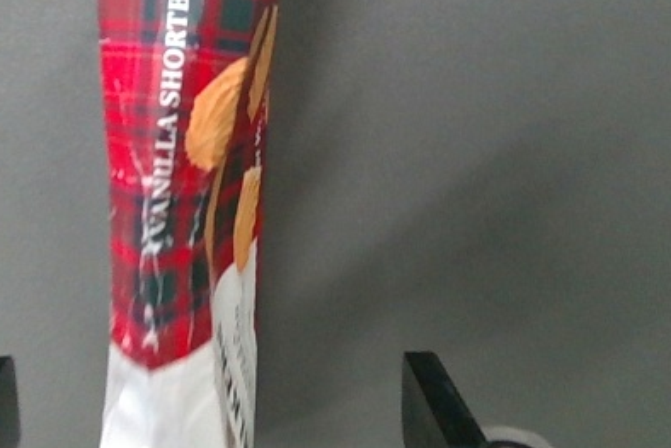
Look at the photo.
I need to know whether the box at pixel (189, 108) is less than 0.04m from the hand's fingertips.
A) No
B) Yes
A
